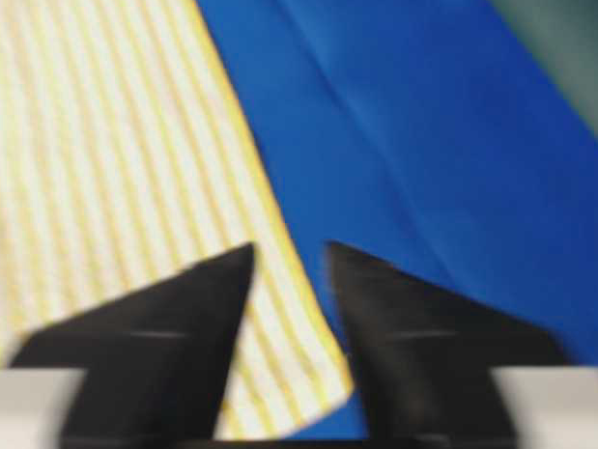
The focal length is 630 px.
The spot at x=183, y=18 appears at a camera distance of 390 mm.
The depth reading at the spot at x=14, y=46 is 390 mm.
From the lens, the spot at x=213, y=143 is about 347 mm away.
